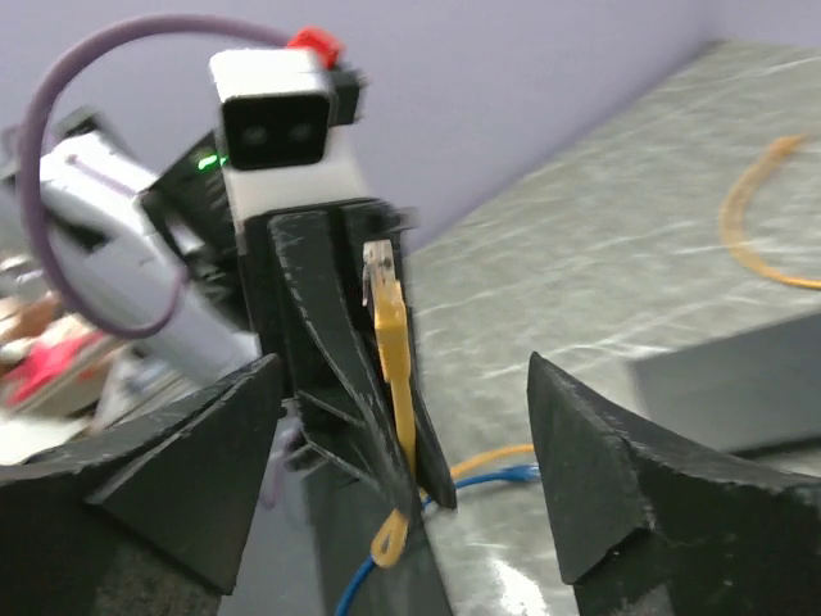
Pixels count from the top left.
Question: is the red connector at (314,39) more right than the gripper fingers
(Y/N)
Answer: N

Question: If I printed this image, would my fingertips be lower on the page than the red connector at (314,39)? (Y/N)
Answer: Y

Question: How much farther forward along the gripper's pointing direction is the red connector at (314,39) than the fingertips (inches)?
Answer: 5.1 in

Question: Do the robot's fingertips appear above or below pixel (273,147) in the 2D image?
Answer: below

